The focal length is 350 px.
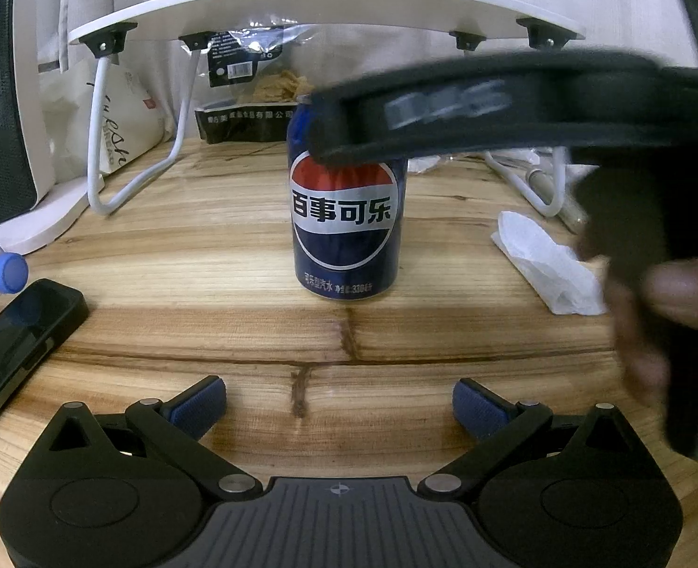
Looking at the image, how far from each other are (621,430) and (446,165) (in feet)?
1.46

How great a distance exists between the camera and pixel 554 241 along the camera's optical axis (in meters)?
0.30

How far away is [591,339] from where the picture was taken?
0.619 feet

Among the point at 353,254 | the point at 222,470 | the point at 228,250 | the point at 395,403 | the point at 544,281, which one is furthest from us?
the point at 228,250

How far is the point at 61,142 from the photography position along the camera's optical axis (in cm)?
34.8

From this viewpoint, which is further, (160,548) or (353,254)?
(353,254)

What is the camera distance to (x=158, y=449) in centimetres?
6.7

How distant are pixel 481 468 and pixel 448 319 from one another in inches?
5.63

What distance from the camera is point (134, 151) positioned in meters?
0.50

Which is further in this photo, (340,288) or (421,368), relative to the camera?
(340,288)

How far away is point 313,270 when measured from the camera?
0.655 feet

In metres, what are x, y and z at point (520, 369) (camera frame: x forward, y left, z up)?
(0.171, -0.093, -0.046)

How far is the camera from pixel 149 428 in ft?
0.24

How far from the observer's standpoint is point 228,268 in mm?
240

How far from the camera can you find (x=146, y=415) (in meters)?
0.08

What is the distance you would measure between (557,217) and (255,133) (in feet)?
1.60

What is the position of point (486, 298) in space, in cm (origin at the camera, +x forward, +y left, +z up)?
(22.0, -9.1, -0.9)

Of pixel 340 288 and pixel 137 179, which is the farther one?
pixel 137 179

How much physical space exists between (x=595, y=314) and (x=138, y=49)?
821mm

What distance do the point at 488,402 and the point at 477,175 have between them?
39.6 centimetres

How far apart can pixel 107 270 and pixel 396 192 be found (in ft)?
0.76

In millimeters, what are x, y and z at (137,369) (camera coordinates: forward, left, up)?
(160, 114, -45)

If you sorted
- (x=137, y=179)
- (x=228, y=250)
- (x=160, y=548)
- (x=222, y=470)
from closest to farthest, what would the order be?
(x=160, y=548), (x=222, y=470), (x=228, y=250), (x=137, y=179)
